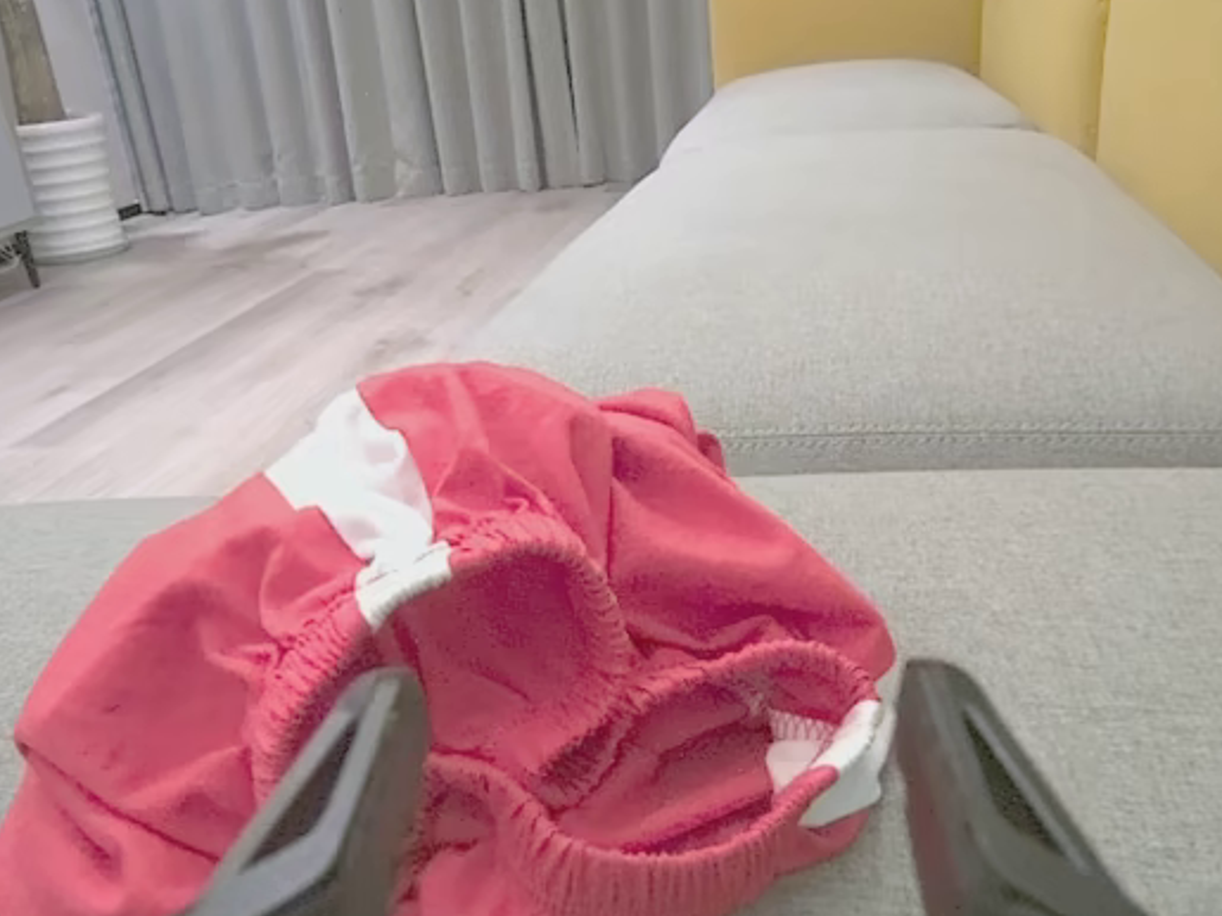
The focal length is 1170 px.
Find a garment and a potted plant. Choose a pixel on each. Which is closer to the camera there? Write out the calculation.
Garment: pixel (508, 542), depth: about 22.6 cm
Potted plant: pixel (55, 179), depth: about 312.9 cm
Compare the depths: 22.6 < 312.9
Answer: garment
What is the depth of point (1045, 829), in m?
0.088
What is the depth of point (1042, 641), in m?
0.320
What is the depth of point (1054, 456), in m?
0.609
